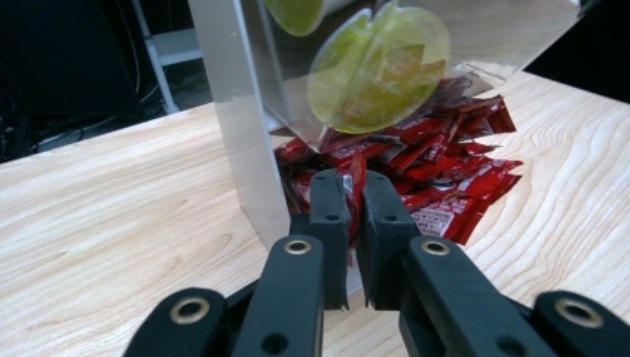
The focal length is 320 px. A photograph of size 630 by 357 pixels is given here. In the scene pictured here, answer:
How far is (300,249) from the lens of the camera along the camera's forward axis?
0.074m

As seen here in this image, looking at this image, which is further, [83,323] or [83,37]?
[83,37]

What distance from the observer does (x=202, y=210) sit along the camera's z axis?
289 millimetres

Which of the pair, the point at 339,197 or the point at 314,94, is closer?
the point at 339,197

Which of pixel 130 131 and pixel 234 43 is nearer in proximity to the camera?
pixel 234 43

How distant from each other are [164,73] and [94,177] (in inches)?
56.39

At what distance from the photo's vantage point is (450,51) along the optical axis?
110mm

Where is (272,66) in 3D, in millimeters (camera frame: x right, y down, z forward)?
(-18, -49, 140)

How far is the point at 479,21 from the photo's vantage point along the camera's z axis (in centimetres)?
9.9

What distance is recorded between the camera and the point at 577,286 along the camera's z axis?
22.4 centimetres

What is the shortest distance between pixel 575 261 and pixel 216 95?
286 millimetres

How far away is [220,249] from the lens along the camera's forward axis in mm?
256

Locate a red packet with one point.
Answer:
(357,173)

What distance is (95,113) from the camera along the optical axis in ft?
4.799

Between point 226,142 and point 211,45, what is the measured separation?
0.077 meters

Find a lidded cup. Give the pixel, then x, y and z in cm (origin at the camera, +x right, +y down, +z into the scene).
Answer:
(378, 67), at (2.0, -3.5, 10.1)

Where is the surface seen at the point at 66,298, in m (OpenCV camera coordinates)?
(-0.176, 0.084, 0.226)

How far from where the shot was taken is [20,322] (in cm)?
21.4

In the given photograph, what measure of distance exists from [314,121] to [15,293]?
260mm
